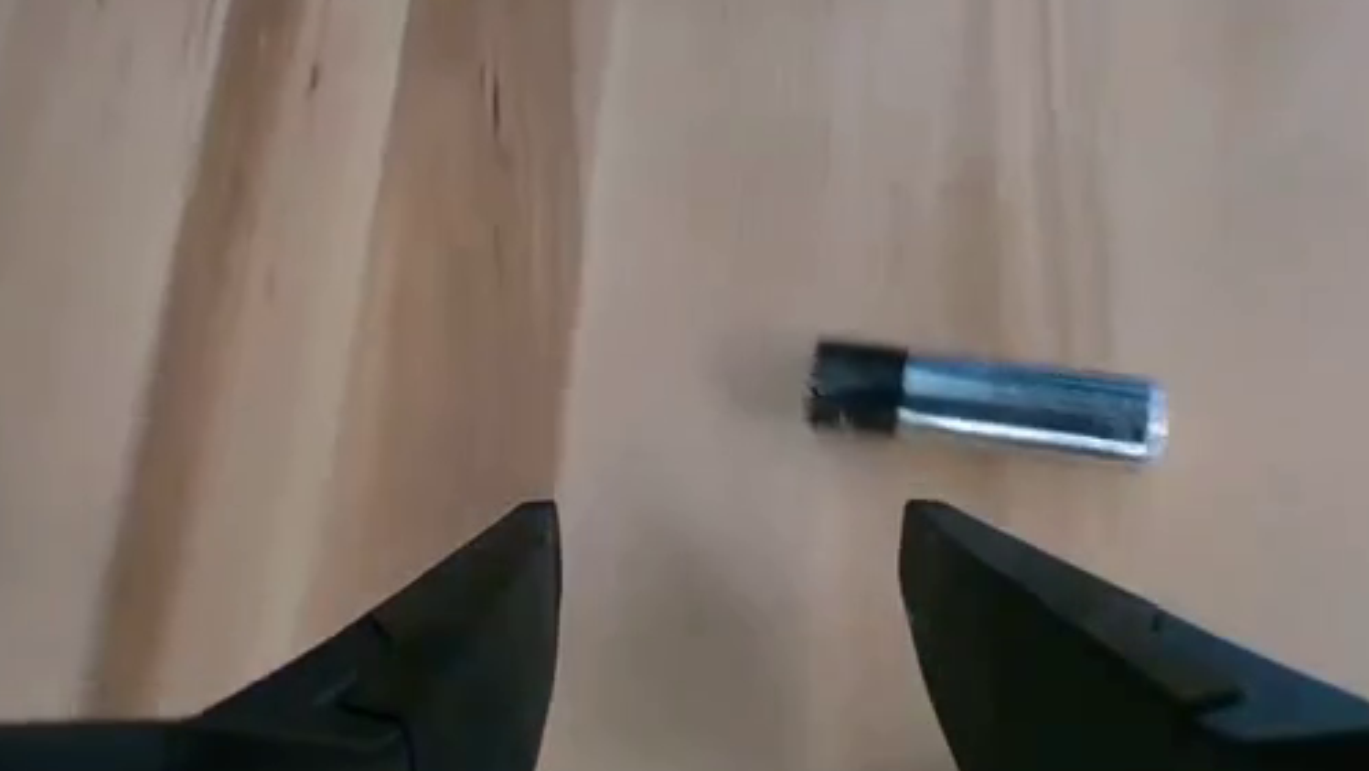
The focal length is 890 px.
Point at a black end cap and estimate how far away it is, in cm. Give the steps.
Pixel: (857, 388)
Endpoints: (807, 380), (900, 392)
Apparent span = √((900 - 807)² + (392 - 380)²) = 94 px
Real span ≈ 1.4 cm
Depth = focal length × real span / apparent span = 890 × 1.4 / 94 = 13.3 cm
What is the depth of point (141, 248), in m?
0.180
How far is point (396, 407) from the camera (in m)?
0.159
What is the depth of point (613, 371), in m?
0.152
